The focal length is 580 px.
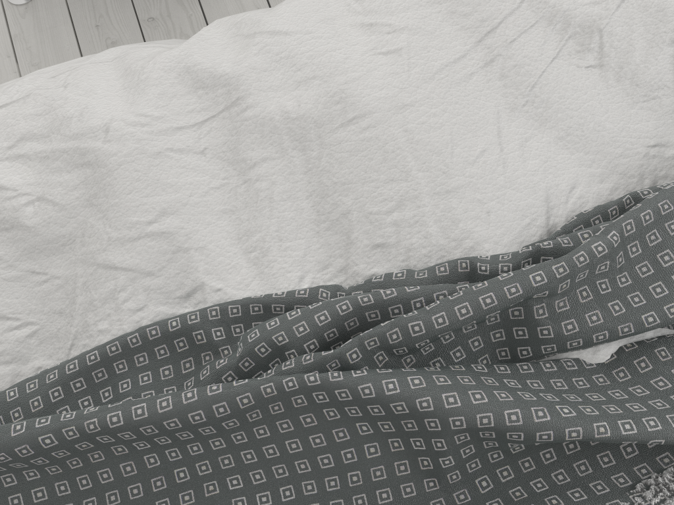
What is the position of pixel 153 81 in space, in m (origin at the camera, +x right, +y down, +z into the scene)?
(-0.22, -0.20, 0.69)

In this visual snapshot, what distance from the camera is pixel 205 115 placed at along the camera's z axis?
0.69 meters

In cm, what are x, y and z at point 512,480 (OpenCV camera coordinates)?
(16, 21, 53)

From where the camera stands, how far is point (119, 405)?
52 cm

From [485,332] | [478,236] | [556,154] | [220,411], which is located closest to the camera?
[220,411]

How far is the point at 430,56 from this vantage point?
0.66m

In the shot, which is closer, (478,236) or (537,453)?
(537,453)

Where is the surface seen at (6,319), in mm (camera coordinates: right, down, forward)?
(-367, 75, 648)

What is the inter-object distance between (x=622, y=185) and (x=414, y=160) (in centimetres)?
23

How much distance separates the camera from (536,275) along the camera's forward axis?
513 mm

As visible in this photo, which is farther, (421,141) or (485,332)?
(421,141)

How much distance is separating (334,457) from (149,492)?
18 cm

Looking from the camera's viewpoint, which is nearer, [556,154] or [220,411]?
[220,411]

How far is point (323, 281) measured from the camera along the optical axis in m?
0.62

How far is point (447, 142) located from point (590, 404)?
0.29m

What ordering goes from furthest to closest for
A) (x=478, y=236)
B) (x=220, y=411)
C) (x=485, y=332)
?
(x=478, y=236) → (x=485, y=332) → (x=220, y=411)

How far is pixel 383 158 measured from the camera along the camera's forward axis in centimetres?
62

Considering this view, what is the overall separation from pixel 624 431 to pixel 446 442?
143 mm

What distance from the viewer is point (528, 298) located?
20.6 inches

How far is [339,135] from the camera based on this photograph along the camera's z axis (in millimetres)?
642

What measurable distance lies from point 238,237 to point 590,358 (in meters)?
0.38

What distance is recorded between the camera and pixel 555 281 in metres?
0.51

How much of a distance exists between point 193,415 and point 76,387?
156 millimetres
